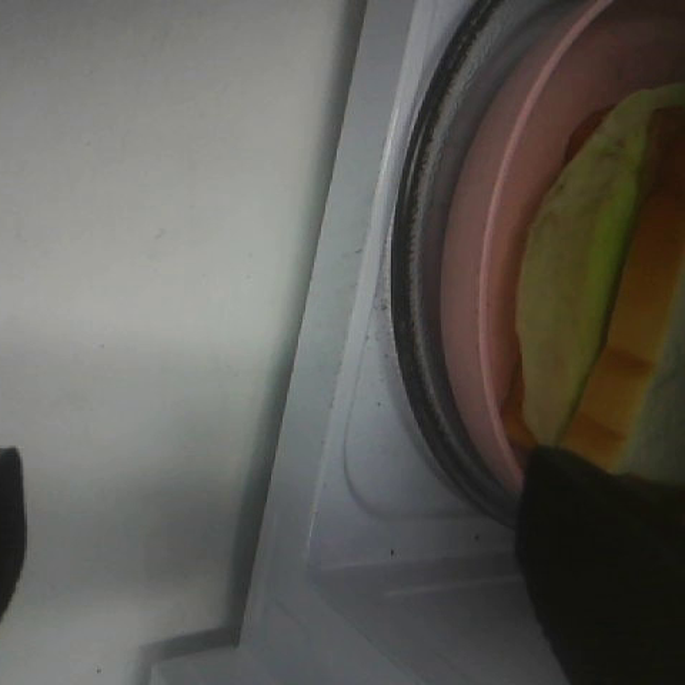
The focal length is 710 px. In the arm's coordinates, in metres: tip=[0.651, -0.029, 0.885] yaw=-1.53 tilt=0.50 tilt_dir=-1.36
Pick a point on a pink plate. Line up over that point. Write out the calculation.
Pink plate: at (615, 49)
Where the gripper would land: (66, 304)
Offset right in the picture ~ 0.183 m
Offset up in the picture ~ 0.084 m
Picture right, in the arm's axes = (cos(yaw), sin(yaw)) = (cos(-1.53), sin(-1.53)) = (0.041, -0.999)
Picture up, in the arm's axes = (-sin(yaw), cos(yaw)) = (0.999, 0.041)
Move = offset right * picture right + offset up * picture up = 0.183 * (0.041, -0.999) + 0.084 * (0.999, 0.041) = (0.091, -0.179) m
Goal = tip + move = (0.651, -0.029) + (0.091, -0.179) = (0.742, -0.208) m
Length of the move = sqrt(0.091**2 + (-0.179)**2) = 0.201 m
Already lined up (within 0.02 m)? 0.201 >= 0.02, so no
